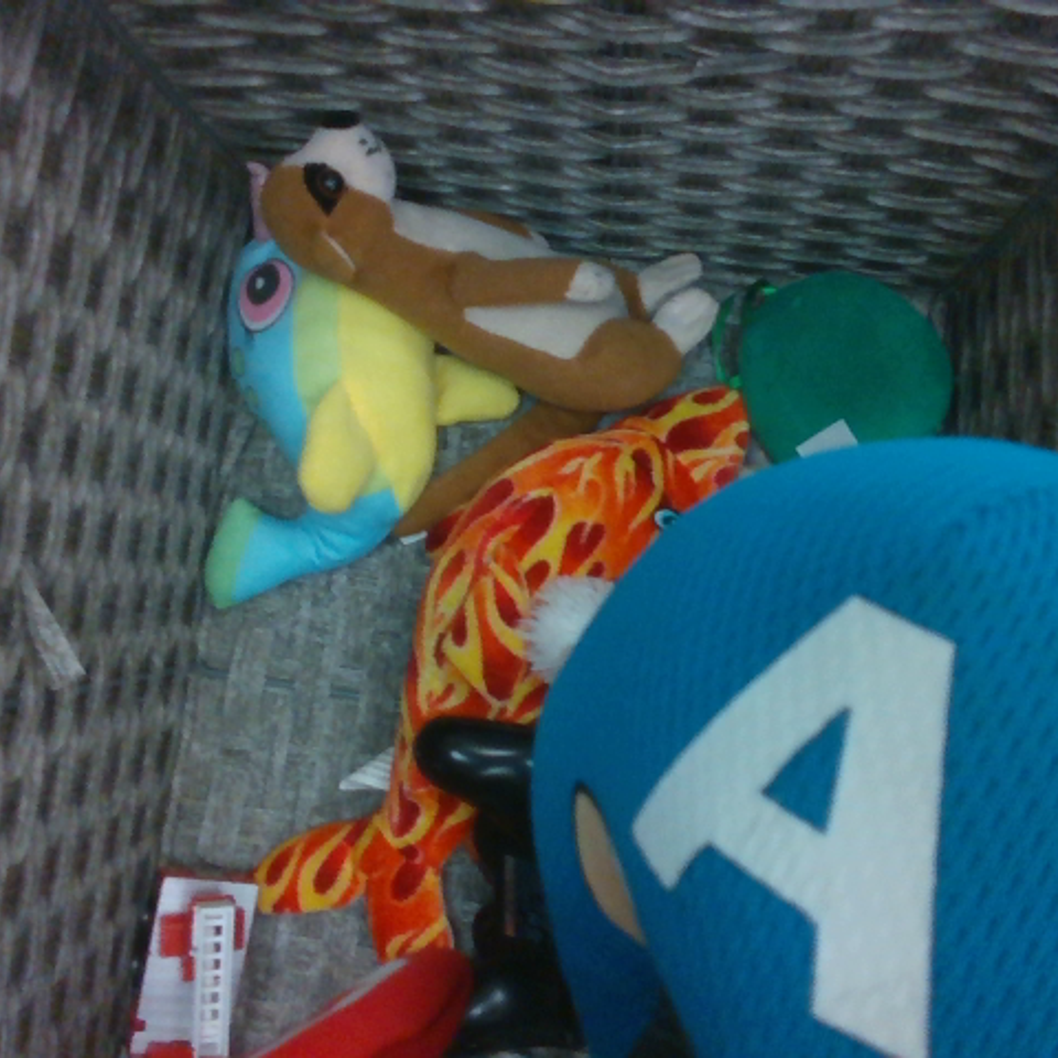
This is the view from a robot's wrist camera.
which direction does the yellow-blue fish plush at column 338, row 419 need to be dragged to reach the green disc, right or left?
right
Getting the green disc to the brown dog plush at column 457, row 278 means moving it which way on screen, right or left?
left
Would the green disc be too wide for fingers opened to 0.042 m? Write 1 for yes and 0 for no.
1
